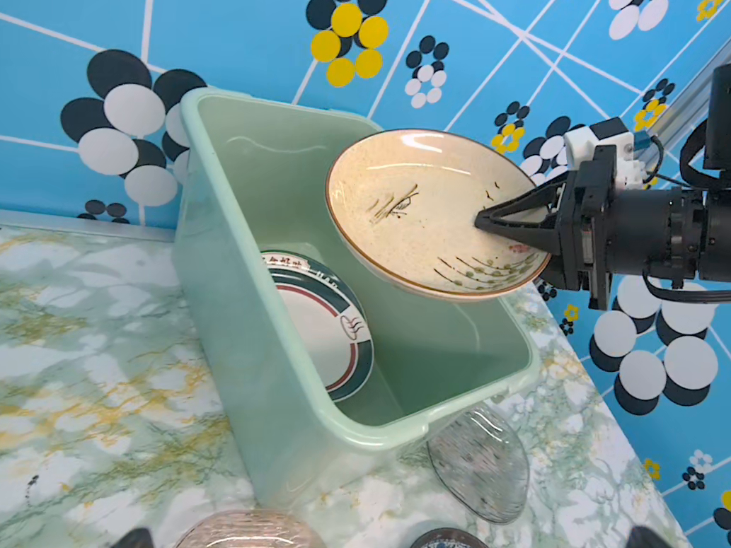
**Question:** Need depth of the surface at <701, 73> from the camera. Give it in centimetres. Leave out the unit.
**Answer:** 71.9

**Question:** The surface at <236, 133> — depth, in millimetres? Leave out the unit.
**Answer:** 504

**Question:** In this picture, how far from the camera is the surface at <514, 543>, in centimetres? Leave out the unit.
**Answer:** 52.7

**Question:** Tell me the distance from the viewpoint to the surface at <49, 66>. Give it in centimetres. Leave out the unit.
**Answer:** 45.2

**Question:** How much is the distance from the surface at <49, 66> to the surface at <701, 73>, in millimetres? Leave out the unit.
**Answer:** 864

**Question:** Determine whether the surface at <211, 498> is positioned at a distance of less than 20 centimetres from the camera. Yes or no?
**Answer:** no

